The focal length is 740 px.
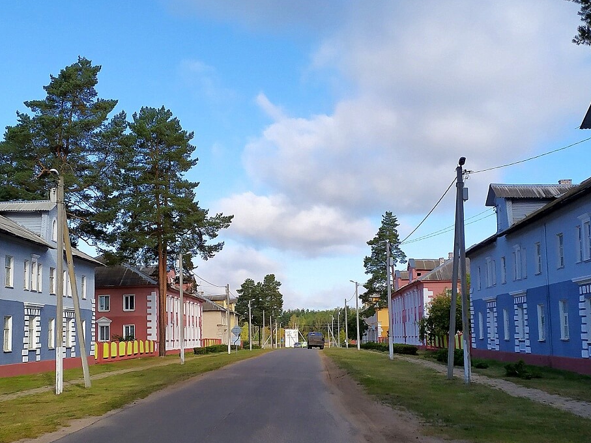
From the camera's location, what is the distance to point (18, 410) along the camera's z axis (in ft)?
59.1

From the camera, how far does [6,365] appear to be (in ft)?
107

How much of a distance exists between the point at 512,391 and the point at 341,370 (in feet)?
47.3

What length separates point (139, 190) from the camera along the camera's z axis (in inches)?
2061

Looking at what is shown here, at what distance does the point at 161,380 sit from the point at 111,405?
9.33 meters

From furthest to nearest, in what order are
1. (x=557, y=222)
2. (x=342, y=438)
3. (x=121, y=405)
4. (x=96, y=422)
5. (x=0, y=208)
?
1. (x=0, y=208)
2. (x=557, y=222)
3. (x=121, y=405)
4. (x=96, y=422)
5. (x=342, y=438)

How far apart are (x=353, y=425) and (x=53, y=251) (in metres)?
29.3

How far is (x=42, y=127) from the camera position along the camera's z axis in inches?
1863

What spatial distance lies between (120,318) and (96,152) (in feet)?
64.2

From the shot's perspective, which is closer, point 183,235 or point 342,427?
point 342,427

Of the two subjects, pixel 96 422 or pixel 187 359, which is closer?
pixel 96 422

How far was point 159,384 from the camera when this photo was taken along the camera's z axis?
25.5 m

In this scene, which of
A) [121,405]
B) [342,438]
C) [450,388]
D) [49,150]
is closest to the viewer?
[342,438]

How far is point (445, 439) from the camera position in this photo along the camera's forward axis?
1260 centimetres

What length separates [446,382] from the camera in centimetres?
2553

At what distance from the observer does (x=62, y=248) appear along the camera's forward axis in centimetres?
2379

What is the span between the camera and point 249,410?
17.1 m

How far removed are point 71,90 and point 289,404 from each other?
35.6 meters

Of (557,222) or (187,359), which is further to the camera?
(187,359)

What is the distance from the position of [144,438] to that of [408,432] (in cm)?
474

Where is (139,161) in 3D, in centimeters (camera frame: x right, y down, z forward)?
(-1110, -424, 5257)

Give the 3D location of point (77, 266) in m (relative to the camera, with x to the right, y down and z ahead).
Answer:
(-12.91, 2.68, 43.43)

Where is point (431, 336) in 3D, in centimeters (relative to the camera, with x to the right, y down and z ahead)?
(1036, 878, 5706)
